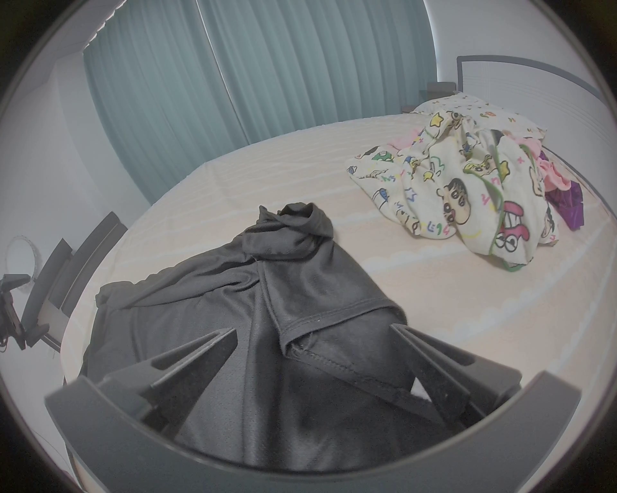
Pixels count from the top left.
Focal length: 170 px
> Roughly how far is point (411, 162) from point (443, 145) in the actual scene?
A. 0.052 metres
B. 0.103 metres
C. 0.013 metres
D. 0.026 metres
A
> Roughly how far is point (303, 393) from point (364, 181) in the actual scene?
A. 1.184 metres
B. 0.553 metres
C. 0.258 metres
C
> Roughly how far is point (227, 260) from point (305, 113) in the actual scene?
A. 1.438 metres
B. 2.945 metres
A
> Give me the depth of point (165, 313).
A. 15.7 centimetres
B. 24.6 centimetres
A
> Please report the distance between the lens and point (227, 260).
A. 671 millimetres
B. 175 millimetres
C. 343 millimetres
B
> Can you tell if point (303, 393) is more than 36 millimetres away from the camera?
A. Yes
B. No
A
